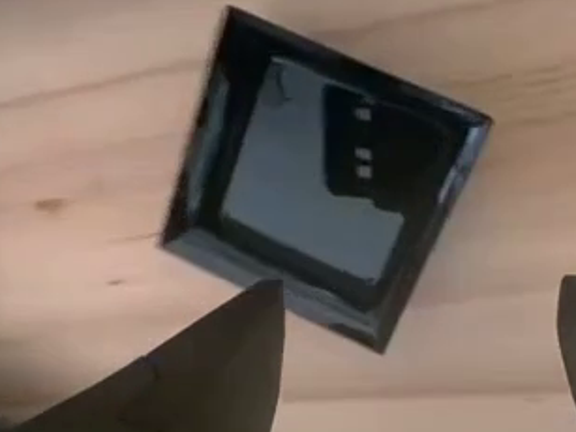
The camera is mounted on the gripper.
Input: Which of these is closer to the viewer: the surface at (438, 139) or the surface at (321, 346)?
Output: The surface at (438, 139)
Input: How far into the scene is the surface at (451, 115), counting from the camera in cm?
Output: Approx. 13.0 centimeters
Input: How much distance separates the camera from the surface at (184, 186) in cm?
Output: Approx. 15.8 centimeters
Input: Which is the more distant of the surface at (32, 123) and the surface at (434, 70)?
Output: The surface at (32, 123)
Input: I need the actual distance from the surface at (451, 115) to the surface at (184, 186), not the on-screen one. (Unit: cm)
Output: Approx. 6.9 centimeters
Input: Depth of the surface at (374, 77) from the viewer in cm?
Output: Approx. 13.4 centimeters
